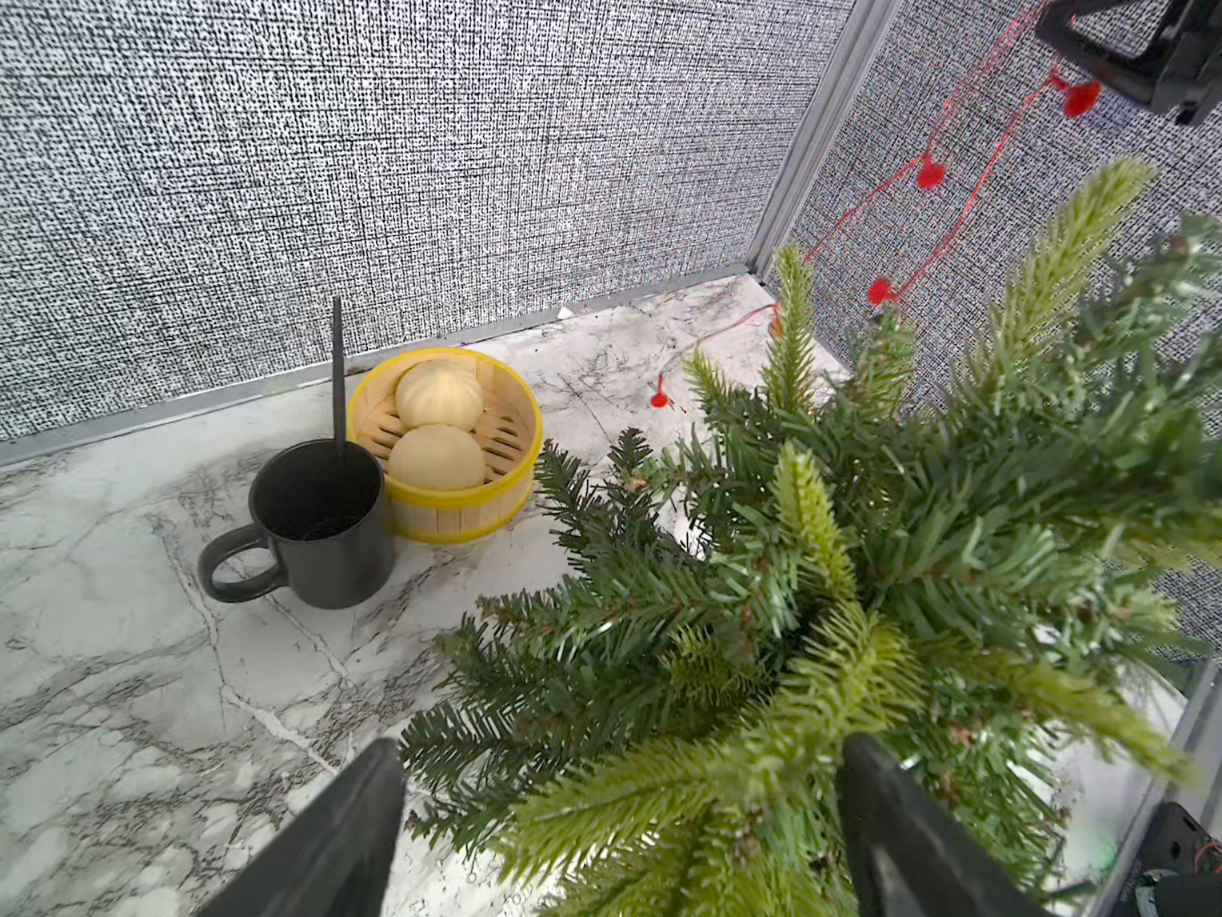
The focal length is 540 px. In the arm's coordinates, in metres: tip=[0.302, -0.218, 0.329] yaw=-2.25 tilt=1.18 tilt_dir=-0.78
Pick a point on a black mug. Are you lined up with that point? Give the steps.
Black mug: at (317, 493)
Spot straight below the gripper: (549, 822)
Offset right in the picture ≈ -0.156 m
Offset up in the picture ≈ 0.209 m
Picture right, in the arm's axes = (cos(yaw), sin(yaw)) = (cos(-2.25), sin(-2.25)) = (-0.628, -0.778)
Picture up, in the arm's axes = (-sin(yaw), cos(yaw)) = (0.778, -0.628)
Move = offset right * picture right + offset up * picture up = -0.156 * (-0.628, -0.778) + 0.209 * (0.778, -0.628) = (0.261, -0.010) m
New position = tip + move = (0.302, -0.218) + (0.261, -0.010) = (0.563, -0.228) m
Distance to move = sqrt(0.261^2 + (-0.010)^2) = 0.261 m
Lined up (within 0.02 m)? 0.261 >= 0.02, so no
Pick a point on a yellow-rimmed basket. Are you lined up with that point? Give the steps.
Yellow-rimmed basket: at (429, 516)
Spot straight below the gripper: (549, 822)
Offset right in the picture ≈ -0.079 m
Offset up in the picture ≈ 0.217 m
Picture right, in the arm's axes = (cos(yaw), sin(yaw)) = (cos(-2.25), sin(-2.25)) = (-0.628, -0.778)
Picture up, in the arm's axes = (-sin(yaw), cos(yaw)) = (0.778, -0.628)
Move = offset right * picture right + offset up * picture up = -0.079 * (-0.628, -0.778) + 0.217 * (0.778, -0.628) = (0.218, -0.075) m
New position = tip + move = (0.302, -0.218) + (0.218, -0.075) = (0.520, -0.293) m
Distance to move = sqrt(0.218^2 + (-0.075)^2) = 0.231 m
Lined up (within 0.02 m)? 0.231 >= 0.02, so no
